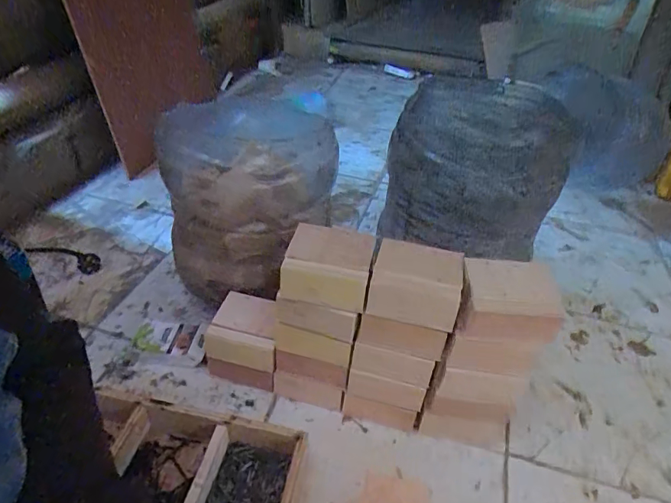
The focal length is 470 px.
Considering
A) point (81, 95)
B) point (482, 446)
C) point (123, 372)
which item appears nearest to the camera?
point (482, 446)

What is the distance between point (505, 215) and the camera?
1.971 ft

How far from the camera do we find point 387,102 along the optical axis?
138.5 cm

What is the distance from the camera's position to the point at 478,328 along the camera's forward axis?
19.15 inches

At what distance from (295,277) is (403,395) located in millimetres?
197

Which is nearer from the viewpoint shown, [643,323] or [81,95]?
[643,323]

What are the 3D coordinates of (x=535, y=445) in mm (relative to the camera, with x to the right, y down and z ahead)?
(251, 243, 589)

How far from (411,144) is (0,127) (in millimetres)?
749

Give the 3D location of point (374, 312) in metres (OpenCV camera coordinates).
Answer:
(0.042, 0.064, 0.496)

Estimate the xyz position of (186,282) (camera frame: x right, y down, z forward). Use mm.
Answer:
(-223, 46, 704)

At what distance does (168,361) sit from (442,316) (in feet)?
1.25

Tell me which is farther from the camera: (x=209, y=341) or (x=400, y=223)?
(x=400, y=223)

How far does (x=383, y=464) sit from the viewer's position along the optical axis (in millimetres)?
566

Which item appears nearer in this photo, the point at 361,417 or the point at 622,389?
the point at 361,417

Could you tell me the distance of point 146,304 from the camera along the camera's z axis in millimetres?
716

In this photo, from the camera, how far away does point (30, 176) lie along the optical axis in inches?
35.66

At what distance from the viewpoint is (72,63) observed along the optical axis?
2.881 ft

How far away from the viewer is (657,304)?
84.0 centimetres

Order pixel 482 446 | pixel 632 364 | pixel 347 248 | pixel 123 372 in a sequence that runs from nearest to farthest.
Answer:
pixel 347 248, pixel 482 446, pixel 123 372, pixel 632 364

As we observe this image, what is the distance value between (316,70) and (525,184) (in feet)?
4.53

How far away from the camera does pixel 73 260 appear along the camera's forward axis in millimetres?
799

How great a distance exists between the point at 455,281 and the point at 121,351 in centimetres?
48.0

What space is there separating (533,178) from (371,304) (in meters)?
0.26
